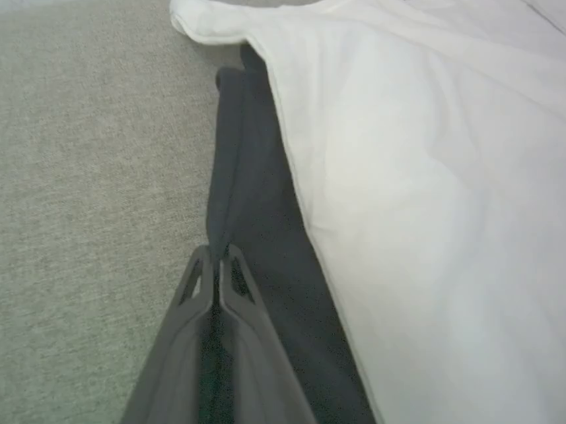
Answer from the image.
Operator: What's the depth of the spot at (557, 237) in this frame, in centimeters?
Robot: 15 cm
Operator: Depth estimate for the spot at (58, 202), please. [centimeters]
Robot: 12 cm
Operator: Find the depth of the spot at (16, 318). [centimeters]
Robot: 10 cm
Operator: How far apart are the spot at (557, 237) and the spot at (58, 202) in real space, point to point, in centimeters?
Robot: 21 cm
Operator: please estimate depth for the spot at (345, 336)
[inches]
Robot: 5 in
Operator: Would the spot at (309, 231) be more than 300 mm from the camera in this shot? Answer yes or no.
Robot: no
